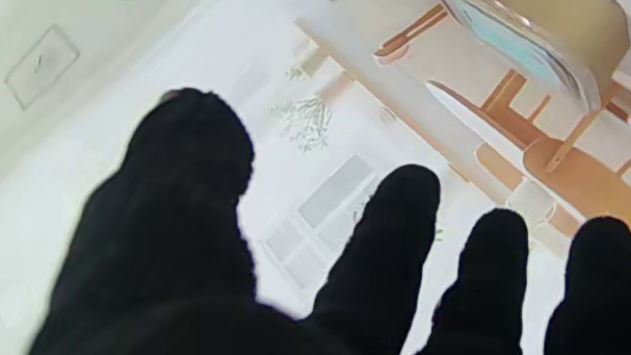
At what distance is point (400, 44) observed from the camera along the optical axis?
2.303 ft

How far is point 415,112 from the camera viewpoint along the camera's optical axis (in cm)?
66.5

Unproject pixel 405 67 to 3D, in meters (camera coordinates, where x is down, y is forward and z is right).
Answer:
(-0.137, 0.690, 0.114)

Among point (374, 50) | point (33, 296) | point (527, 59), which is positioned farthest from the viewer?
point (33, 296)

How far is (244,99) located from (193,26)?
0.159m

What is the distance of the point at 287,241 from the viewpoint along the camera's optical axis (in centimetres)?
70.0

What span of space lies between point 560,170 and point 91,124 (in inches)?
26.48

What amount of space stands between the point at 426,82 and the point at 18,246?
622mm

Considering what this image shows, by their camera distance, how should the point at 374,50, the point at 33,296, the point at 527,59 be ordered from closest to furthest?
the point at 527,59
the point at 374,50
the point at 33,296

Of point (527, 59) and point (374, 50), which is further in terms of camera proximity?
point (374, 50)

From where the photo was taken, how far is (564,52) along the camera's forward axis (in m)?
0.359

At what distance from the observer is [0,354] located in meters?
0.855

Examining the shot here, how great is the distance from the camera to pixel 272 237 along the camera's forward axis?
28.07 inches

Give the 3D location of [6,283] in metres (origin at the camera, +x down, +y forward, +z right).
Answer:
(0.140, 0.888, -0.410)

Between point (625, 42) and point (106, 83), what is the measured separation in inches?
29.83

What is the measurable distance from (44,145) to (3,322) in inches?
9.83

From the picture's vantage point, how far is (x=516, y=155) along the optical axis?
0.590 m

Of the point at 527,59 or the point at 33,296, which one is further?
the point at 33,296

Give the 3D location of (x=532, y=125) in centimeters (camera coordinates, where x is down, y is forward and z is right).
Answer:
(-5.7, 59.2, 24.0)

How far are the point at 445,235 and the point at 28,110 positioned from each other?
2.288 ft

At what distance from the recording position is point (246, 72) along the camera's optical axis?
79.8 centimetres

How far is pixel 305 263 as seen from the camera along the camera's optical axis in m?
0.683

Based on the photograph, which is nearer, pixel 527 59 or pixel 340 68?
pixel 527 59
